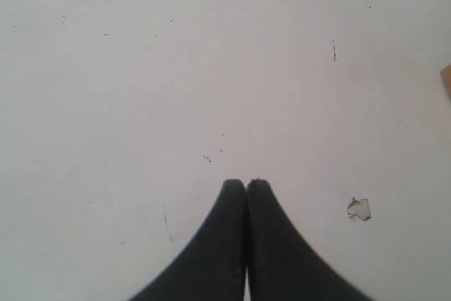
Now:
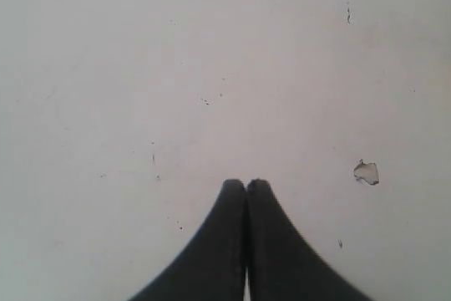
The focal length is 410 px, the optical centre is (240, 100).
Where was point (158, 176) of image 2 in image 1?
[170, 237]
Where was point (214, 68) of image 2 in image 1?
[213, 125]
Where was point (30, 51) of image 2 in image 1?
[51, 133]
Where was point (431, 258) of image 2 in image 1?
[423, 286]
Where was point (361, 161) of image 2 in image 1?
[353, 199]
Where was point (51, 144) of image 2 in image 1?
[76, 218]
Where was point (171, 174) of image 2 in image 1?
[182, 233]
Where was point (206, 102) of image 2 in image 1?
[208, 159]
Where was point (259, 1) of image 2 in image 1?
[250, 52]
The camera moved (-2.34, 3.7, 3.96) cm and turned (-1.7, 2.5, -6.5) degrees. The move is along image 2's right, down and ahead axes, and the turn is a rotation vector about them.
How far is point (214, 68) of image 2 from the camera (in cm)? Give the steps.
Match in image 1: (213, 125)
Lens distortion: small
With the camera's turn undone = (213, 125) rotated by (1.7, -2.5, 6.5) degrees = (193, 109)
Shift in y = 109 - 68 = 41 px
Pixels from centre = 109 - 100 = 9 px
Depth = (focal length * move down - pixels from centre * move ahead) / shift = (410 * 3.7 - 9 * 3.96) / 41 = (1517 - 35.64) / 41 = 1481.36 / 41 = 36.1 cm
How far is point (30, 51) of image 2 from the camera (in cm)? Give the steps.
Match in image 1: (51, 133)
Lens distortion: small
With the camera's turn undone = (51, 133) rotated by (1.7, -2.5, 6.5) degrees = (27, 98)
Shift in y = 98 - 51 = 47 px
Pixels from centre = 98 - 100 = -2 px
Depth = (focal length * move down - pixels from centre * move ahead) / shift = (410 * 3.7 - (-2) * 3.96) / 47 = (1517 - (-7.92)) / 47 = 1524.92 / 47 = 32.4 cm
